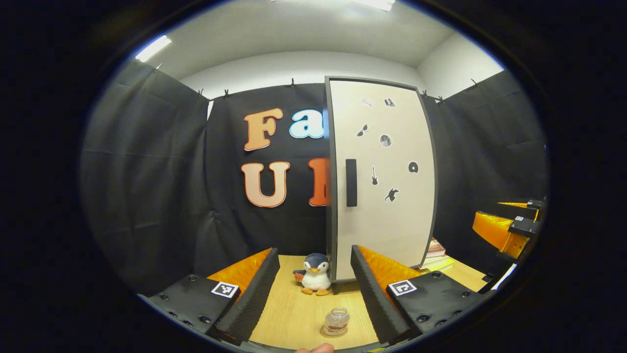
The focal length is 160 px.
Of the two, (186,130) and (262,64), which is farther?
(262,64)

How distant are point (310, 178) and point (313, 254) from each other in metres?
0.518

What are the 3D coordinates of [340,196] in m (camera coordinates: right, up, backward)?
(0.073, -0.060, -0.469)

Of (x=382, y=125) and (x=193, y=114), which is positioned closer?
(x=382, y=125)

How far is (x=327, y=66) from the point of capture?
1.048 m

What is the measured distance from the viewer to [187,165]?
746mm

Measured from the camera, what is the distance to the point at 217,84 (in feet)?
3.179

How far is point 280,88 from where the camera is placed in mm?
1002

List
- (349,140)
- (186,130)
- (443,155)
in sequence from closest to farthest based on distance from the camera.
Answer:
(349,140) < (186,130) < (443,155)

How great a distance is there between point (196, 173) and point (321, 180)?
82.6 centimetres

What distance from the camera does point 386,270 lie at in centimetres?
9.3

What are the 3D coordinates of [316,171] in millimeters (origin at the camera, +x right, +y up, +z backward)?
(0, 50, -948)

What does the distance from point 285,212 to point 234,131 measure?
72.6 centimetres

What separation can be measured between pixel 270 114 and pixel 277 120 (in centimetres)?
7.5

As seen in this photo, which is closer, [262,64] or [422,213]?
[422,213]

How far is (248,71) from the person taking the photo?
1002 mm

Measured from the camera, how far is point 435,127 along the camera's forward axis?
917 mm

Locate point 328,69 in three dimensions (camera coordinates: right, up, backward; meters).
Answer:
(0.109, 1.070, -1.048)

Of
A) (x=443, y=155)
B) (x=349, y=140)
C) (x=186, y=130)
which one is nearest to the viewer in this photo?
(x=349, y=140)

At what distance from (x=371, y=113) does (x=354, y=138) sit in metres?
0.122

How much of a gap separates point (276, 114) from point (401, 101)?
809 mm

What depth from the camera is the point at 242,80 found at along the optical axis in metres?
0.994

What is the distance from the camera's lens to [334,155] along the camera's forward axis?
473 mm
